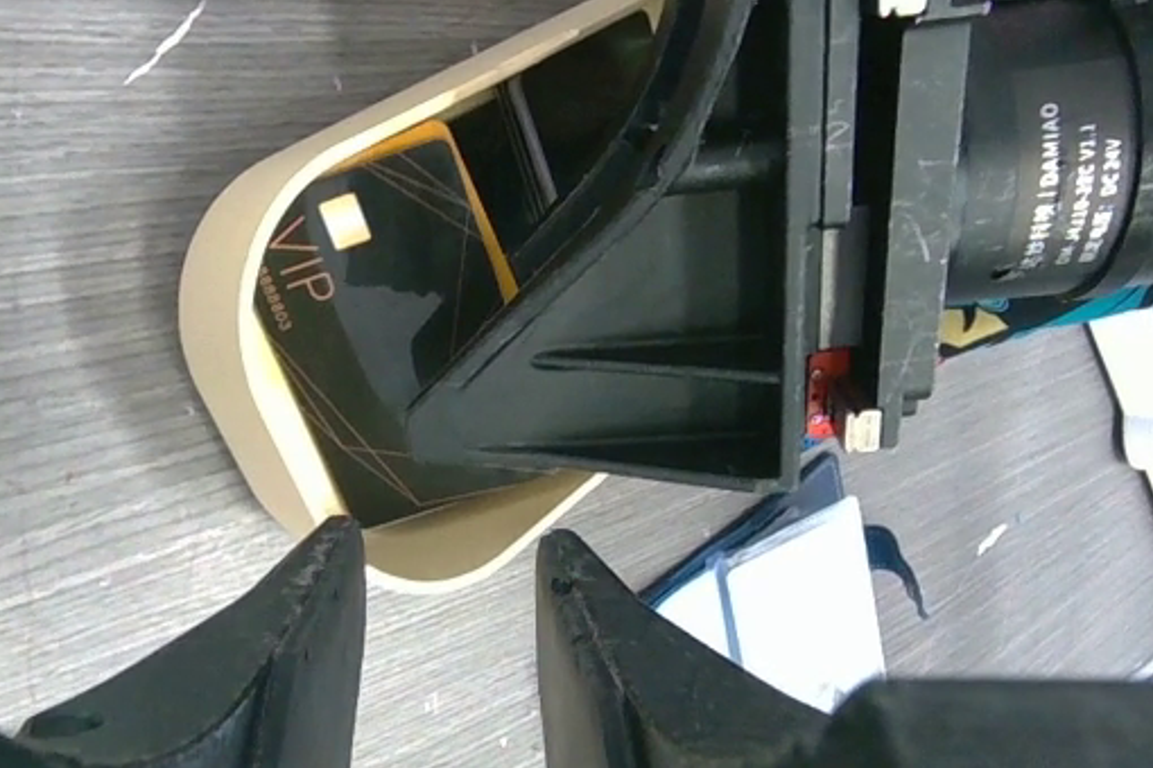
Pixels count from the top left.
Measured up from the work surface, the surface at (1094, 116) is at 141 mm.
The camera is 213 mm above the work surface.
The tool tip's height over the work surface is 96 mm.
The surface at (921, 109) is 129 mm above the work surface.
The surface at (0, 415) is 0 mm above the work surface.
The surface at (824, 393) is 106 mm above the work surface.
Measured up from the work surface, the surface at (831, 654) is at 23 mm.
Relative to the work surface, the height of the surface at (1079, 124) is 140 mm.
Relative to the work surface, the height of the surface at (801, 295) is 111 mm.
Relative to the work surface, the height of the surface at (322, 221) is 24 mm.
